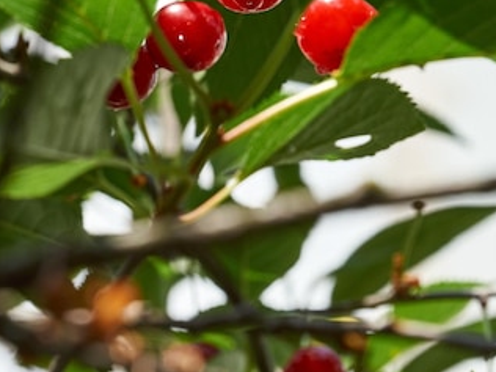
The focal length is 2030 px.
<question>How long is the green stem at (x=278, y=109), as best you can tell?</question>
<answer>3.1 cm</answer>
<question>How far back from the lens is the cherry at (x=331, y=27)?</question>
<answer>49.8 cm</answer>
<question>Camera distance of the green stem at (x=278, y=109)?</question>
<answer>48.3 cm</answer>
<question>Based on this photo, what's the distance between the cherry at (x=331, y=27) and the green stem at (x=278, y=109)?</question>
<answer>2.8 cm</answer>
